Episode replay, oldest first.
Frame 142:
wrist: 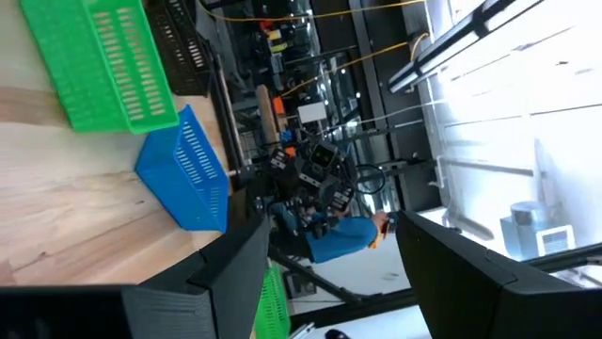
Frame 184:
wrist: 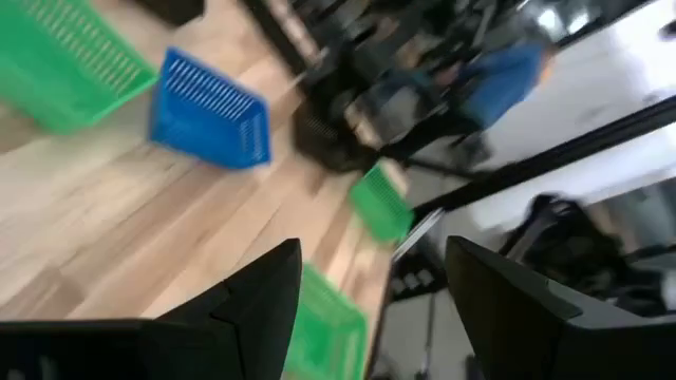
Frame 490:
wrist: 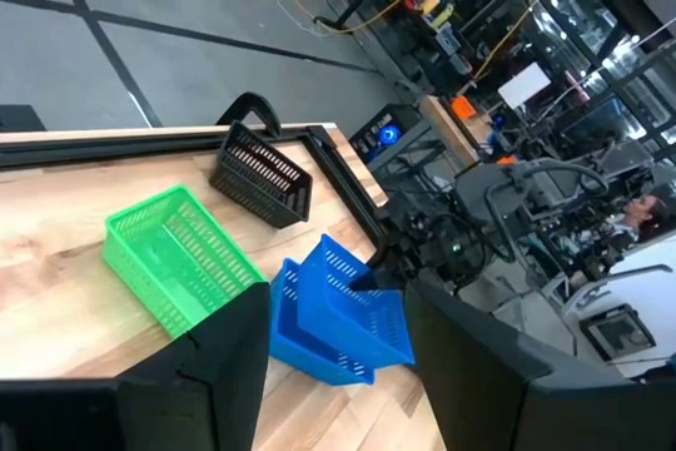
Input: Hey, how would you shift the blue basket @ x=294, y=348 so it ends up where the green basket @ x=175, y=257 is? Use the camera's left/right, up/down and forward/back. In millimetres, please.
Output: left 136, up 101, forward 11
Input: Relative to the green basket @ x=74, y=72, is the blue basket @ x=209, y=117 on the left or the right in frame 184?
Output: right
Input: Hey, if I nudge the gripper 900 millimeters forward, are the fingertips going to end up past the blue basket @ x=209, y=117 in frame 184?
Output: yes
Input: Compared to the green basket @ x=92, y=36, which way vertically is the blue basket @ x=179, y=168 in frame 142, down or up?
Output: down
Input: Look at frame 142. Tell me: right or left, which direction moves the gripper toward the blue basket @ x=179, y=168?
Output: left
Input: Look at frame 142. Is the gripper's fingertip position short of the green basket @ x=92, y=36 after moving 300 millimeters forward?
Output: no
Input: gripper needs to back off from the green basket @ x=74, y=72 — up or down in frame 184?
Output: down
